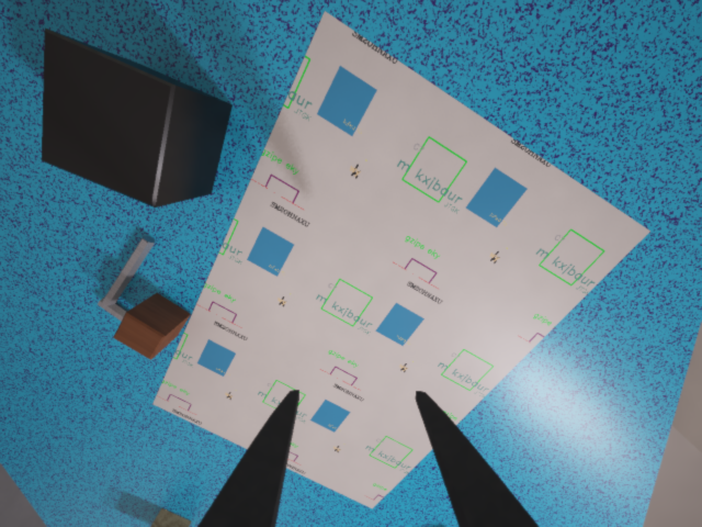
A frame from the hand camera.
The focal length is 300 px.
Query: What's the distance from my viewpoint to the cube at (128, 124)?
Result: Maybe 12.1cm.
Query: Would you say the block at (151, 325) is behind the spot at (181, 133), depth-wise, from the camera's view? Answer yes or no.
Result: yes
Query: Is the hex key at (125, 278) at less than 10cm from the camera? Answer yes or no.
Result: no
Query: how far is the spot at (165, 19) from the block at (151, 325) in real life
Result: ~16.8cm
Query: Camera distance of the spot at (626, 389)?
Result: 20.5cm.
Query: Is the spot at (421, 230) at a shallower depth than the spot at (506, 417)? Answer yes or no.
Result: yes
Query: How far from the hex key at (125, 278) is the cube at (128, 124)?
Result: They're about 11.7cm apart.
